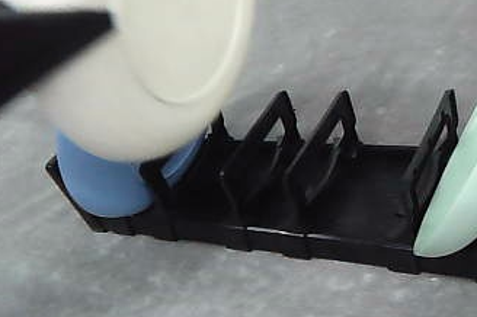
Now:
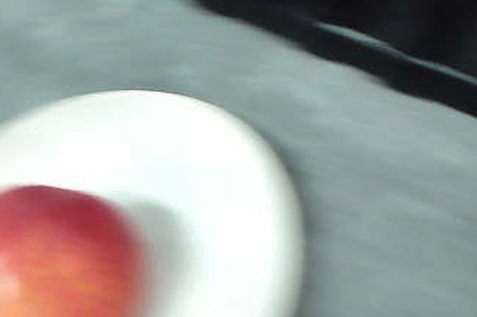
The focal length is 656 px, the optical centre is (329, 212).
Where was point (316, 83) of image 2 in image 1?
[243, 266]
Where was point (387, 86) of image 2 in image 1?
[287, 257]
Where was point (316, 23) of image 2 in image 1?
[238, 228]
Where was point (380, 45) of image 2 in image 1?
[281, 232]
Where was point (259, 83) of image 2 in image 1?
[206, 274]
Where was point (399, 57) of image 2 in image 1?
[290, 235]
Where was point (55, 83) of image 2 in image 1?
[63, 307]
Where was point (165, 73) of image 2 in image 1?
[141, 283]
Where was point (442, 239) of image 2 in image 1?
out of view
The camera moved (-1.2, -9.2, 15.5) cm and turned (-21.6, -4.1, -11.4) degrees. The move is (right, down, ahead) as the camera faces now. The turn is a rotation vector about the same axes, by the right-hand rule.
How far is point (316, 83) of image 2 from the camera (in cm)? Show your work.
In image 1: (243, 266)
Lens distortion: small
With the camera's turn undone = (243, 266) rotated by (21.6, 4.1, 11.4) degrees = (304, 0)
Shift in y = 0 - 83 = -83 px
Pixels from centre = 0 - 212 = -212 px
Depth = (focal length * move down - pixels from centre * move ahead) / shift = (656 * (-9.2) - (-212) * 15.5) / (-83) = (-6035.2 - (-3286)) / (-83) = -2749.2 / (-83) = 33.1 cm
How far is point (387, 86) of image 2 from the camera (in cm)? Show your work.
In image 1: (287, 257)
Lens distortion: small
With the camera's turn undone = (287, 257) rotated by (21.6, 4.1, 11.4) degrees = (351, 0)
Shift in y = 0 - 86 = -86 px
Pixels from centre = 0 - 212 = -212 px
Depth = (focal length * move down - pixels from centre * move ahead) / shift = (656 * (-9.2) - (-212) * 15.5) / (-86) = (-6035.2 - (-3286)) / (-86) = -2749.2 / (-86) = 32.0 cm
